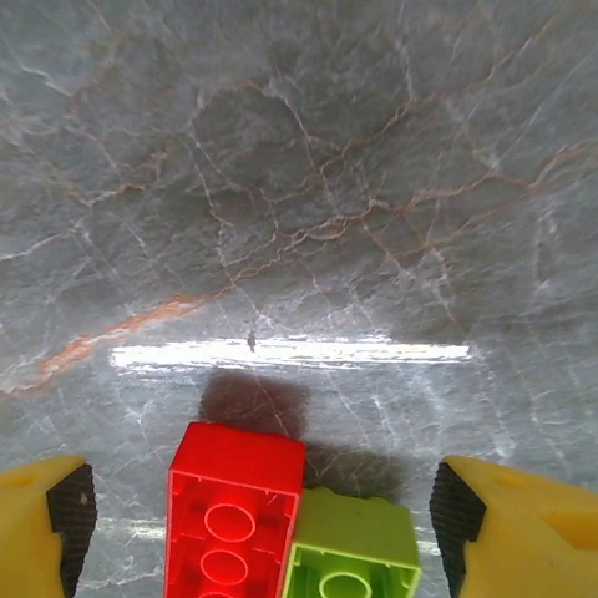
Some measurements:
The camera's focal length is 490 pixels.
If I tell a helper to swap the red lego at 231,517 with the green lego at 349,548, in which direction would they carry the green lego at 349,548 across the image, left or right?
left
Interpolating halfway from the red lego at 231,517 toward the green lego at 349,548, is the new point to the left or right of where you started?
right
